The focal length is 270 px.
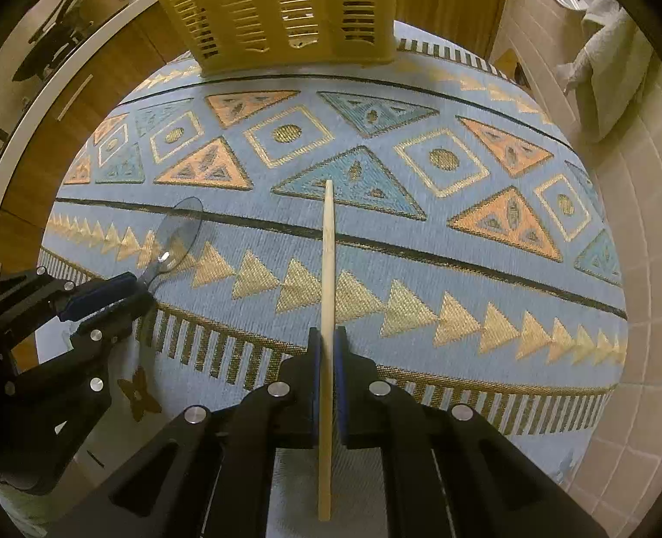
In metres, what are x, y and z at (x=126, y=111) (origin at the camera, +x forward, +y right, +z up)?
(0.198, -0.235, 0.185)

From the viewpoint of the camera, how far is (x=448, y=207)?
0.462 feet

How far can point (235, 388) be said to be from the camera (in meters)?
0.129

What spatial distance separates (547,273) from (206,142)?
25.2 cm

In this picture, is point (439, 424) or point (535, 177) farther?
point (535, 177)

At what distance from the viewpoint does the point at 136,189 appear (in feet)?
0.546

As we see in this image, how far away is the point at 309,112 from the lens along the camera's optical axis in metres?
0.164

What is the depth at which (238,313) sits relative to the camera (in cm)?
13.8

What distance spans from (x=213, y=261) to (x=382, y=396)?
119mm

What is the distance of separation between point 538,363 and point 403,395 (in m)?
0.109

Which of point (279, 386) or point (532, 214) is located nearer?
point (279, 386)

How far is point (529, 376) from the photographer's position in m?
0.115

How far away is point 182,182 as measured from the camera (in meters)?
0.161

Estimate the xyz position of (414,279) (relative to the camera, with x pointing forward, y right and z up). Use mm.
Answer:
(134, 43, -5)

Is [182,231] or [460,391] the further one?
[182,231]

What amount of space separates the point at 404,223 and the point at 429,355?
0.072m

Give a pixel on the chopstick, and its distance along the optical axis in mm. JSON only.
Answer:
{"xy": [328, 269], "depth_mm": 137}

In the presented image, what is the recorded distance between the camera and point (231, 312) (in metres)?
0.138
